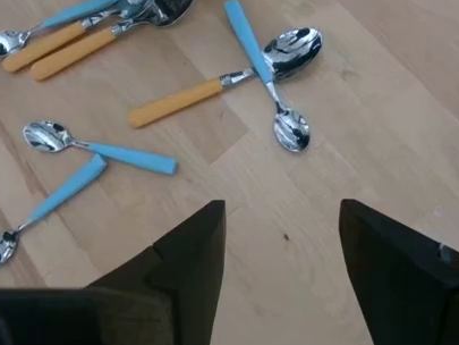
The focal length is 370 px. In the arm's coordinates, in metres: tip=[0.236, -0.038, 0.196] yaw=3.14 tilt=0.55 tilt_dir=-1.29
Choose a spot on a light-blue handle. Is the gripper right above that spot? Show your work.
Light-blue handle: pixel (234, 8)
Spot straight below the gripper: (300, 212)
Offset right in the picture: about -0.056 m
Offset up in the picture: about 0.187 m
Picture right, in the arm's axes = (cos(yaw), sin(yaw)) = (cos(3.14), sin(3.14)) = (-1.000, 0.002)
Picture up, in the arm's axes = (-sin(yaw), cos(yaw)) = (-0.002, -1.000)
Move = offset right * picture right + offset up * picture up = -0.056 * (-1.000, 0.002) + 0.187 * (-0.002, -1.000) = (0.056, -0.187) m
New position = tip + move = (0.236, -0.038) + (0.056, -0.187) = (0.292, -0.225) m
Length of the move = sqrt(0.056^2 + (-0.187)^2) = 0.195 m
Lined up (within 0.02 m)? 0.195 >= 0.02, so no
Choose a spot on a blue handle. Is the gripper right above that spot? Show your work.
Blue handle: pixel (84, 176)
Spot straight below the gripper: (300, 212)
Offset right in the picture: about -0.196 m
Offset up in the picture: about 0.033 m
Picture right, in the arm's axes = (cos(yaw), sin(yaw)) = (cos(3.14), sin(3.14)) = (-1.000, 0.002)
Picture up, in the arm's axes = (-sin(yaw), cos(yaw)) = (-0.002, -1.000)
Move = offset right * picture right + offset up * picture up = -0.196 * (-1.000, 0.002) + 0.033 * (-0.002, -1.000) = (0.196, -0.033) m
New position = tip + move = (0.236, -0.038) + (0.196, -0.033) = (0.432, -0.071) m
Length of the move = sqrt(0.196^2 + (-0.033)^2) = 0.199 m
Lined up (within 0.02 m)? 0.199 >= 0.02, so no
